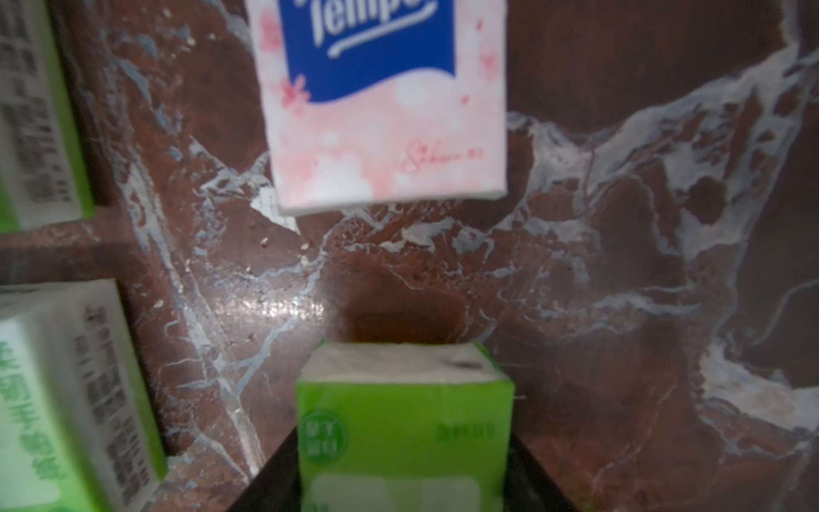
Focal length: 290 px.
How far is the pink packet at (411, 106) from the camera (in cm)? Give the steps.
True size ~ 5.0 cm
Edge pixels: (262, 108), (506, 106)
Size in the image = sqrt((506 - 262)**2 + (108 - 106)**2) = 244 px
Depth = focal length * true size / size in the image = 290 * 5.0 / 244 = 5.9 cm
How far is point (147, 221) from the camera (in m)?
0.093
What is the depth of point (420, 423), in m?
0.065
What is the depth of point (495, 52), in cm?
5.7
